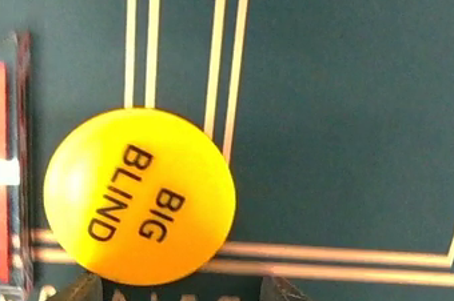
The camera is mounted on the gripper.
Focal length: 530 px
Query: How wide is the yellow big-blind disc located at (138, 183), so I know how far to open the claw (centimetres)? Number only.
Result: 5
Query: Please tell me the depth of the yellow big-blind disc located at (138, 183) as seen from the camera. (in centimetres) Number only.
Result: 13
